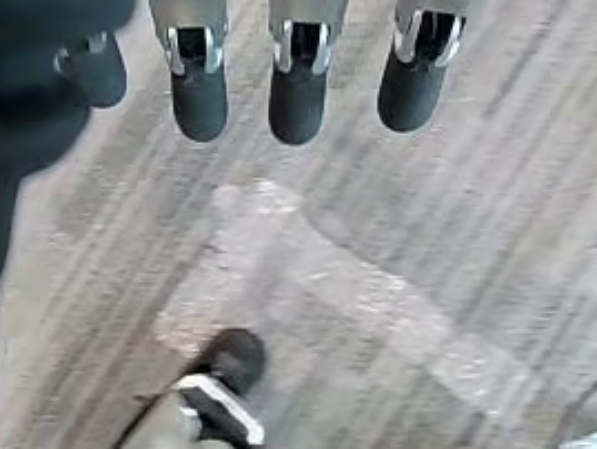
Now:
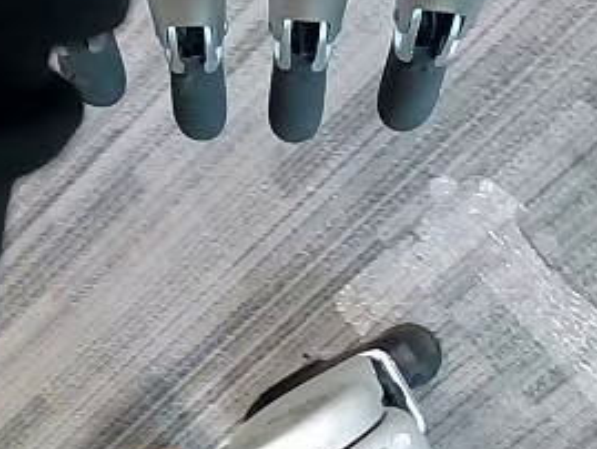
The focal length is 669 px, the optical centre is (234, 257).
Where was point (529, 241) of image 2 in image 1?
[316, 227]
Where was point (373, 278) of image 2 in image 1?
[186, 299]
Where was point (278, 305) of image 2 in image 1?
[98, 351]
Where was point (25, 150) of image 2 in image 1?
on the gripper
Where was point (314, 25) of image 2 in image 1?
on the gripper
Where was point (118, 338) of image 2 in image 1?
out of view
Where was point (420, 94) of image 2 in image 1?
on the gripper
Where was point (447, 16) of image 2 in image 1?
on the gripper
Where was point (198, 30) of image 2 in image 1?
on the gripper
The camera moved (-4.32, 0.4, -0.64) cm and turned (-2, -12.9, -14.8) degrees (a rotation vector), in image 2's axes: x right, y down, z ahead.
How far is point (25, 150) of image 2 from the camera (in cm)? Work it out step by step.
Match in image 1: it moves with the camera, so can't triangulate
Depth by eye ≈ 6.1 cm
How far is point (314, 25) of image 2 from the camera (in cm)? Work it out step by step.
Match in image 1: it moves with the camera, so can't triangulate
Depth by eye ≈ 15.6 cm
